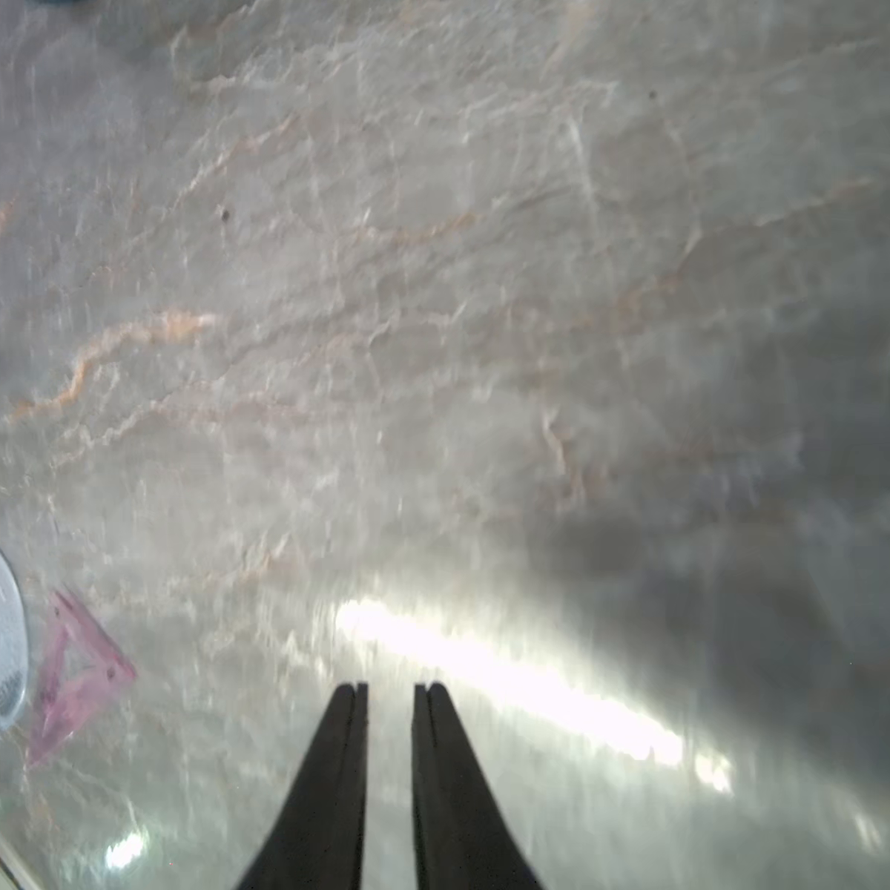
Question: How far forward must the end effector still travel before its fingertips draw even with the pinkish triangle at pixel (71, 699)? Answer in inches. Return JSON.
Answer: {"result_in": 4.3}

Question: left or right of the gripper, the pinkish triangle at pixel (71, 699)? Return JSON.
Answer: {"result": "left"}

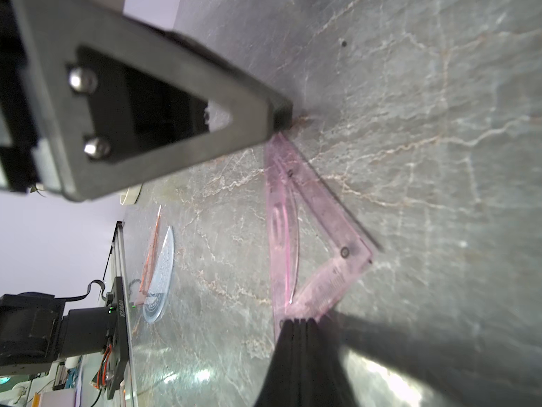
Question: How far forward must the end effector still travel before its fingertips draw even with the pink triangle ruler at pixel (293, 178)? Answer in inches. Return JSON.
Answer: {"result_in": 2.3}

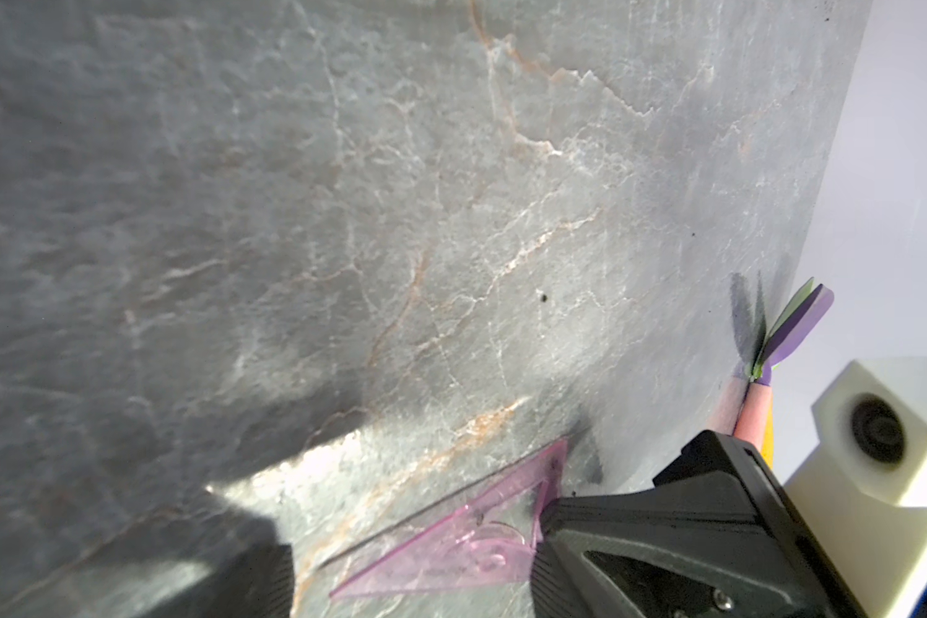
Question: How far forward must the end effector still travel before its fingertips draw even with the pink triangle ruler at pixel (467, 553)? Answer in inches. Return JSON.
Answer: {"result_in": 1.5}

